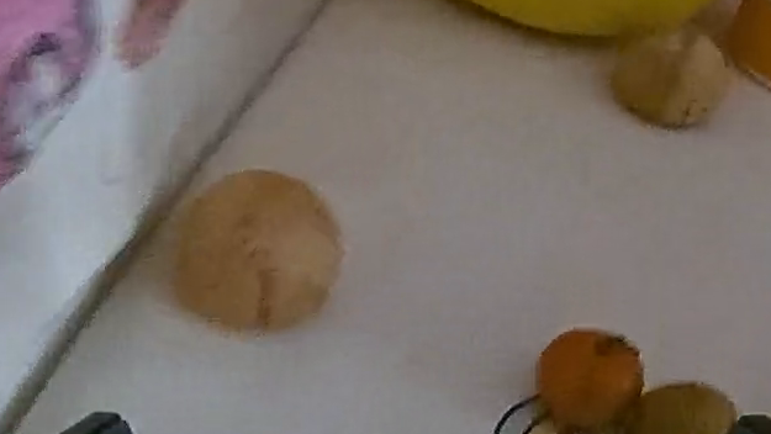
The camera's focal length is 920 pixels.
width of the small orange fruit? about 0.029 meters
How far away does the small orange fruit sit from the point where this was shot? about 0.237 meters
